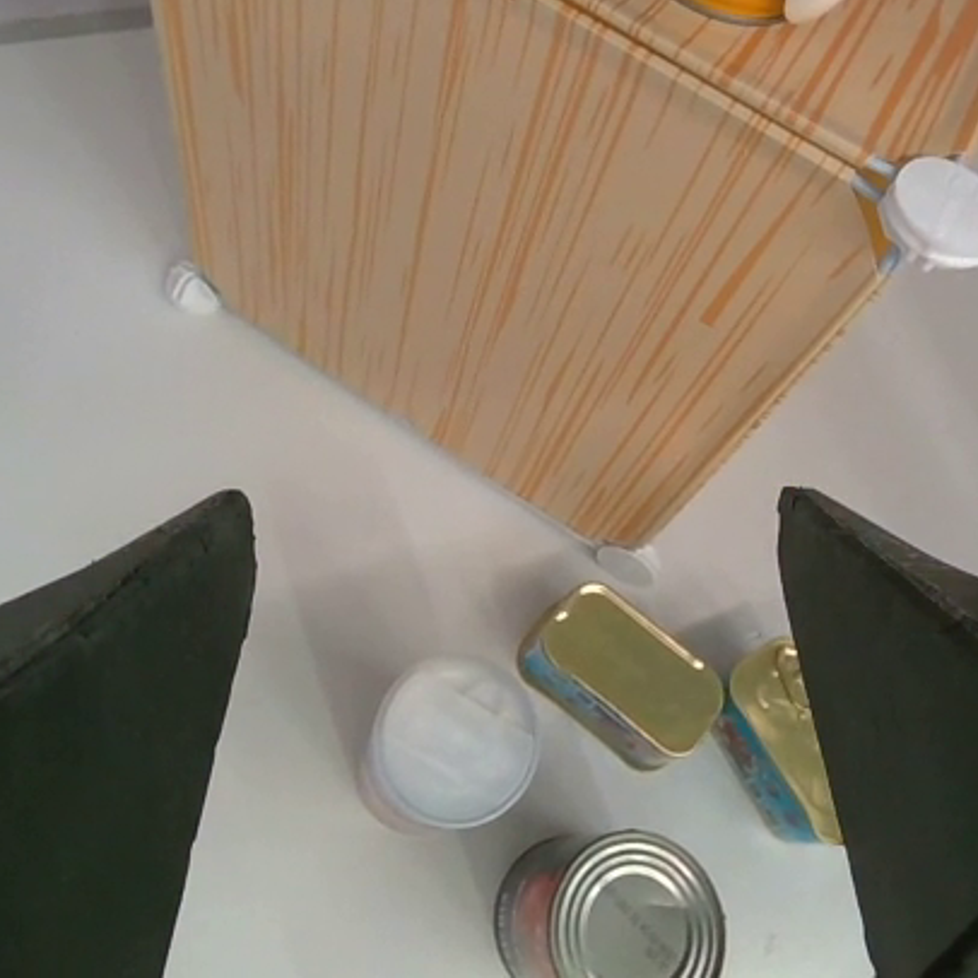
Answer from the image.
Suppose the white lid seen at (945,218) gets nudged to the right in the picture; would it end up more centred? no
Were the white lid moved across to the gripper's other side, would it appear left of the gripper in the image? yes
